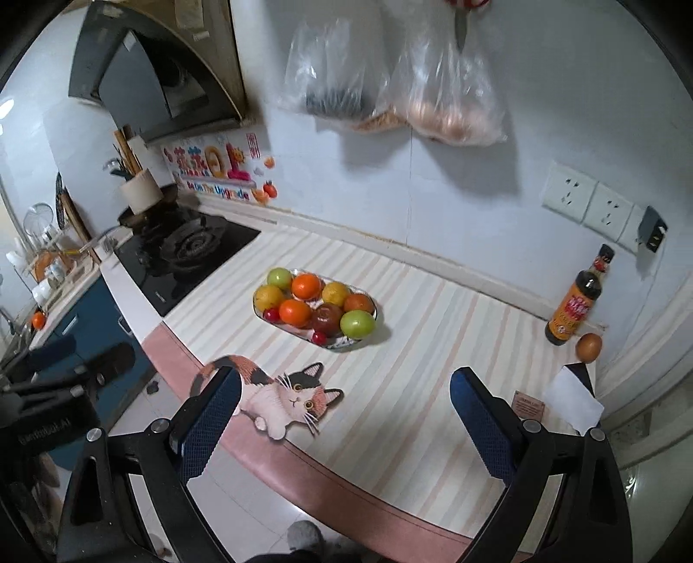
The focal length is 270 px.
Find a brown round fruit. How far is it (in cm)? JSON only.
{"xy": [359, 302], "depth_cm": 49.8}
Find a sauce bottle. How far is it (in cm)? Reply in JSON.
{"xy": [566, 319], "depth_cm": 39.8}
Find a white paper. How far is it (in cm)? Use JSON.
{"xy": [564, 389], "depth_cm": 36.8}
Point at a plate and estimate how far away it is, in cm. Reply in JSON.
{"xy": [338, 343], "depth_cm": 49.8}
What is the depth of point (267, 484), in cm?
34.1
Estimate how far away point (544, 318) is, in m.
0.494
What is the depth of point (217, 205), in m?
0.969
